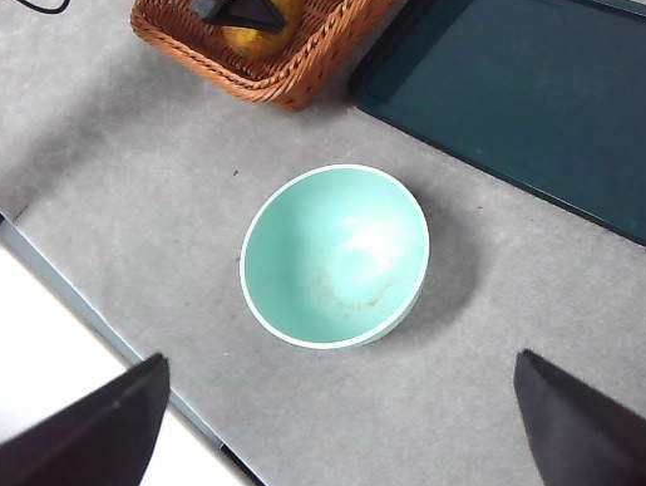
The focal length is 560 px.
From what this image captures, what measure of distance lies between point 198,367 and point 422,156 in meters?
0.219

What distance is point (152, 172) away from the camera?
0.488m

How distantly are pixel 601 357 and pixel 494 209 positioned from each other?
0.113 meters

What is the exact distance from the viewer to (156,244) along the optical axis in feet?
1.496

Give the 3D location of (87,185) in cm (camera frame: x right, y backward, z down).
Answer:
(-20.7, -50.6, -5.1)

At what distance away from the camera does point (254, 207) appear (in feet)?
1.449

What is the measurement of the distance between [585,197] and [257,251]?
0.704ft

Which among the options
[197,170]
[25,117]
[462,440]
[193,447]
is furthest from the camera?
[25,117]

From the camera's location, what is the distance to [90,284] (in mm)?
461

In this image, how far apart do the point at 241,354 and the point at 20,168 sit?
0.307 meters

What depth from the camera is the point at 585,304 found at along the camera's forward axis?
13.13 inches

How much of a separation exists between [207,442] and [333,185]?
190 millimetres

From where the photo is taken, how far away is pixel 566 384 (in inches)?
3.97

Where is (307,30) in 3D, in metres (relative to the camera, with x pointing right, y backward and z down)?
(-0.013, -0.487, -0.183)

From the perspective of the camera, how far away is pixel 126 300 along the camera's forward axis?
443mm

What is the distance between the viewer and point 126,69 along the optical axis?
552 millimetres

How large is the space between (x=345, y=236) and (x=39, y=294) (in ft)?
0.851

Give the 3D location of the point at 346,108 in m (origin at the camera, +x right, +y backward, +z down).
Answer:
(0.019, -0.449, -0.107)

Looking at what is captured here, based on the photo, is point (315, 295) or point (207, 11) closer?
point (315, 295)

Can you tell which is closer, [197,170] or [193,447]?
[193,447]

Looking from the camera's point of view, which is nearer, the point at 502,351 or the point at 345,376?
the point at 502,351

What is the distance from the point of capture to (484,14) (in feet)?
1.434

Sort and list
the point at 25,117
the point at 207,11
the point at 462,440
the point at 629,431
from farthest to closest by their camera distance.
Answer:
the point at 25,117 → the point at 207,11 → the point at 462,440 → the point at 629,431
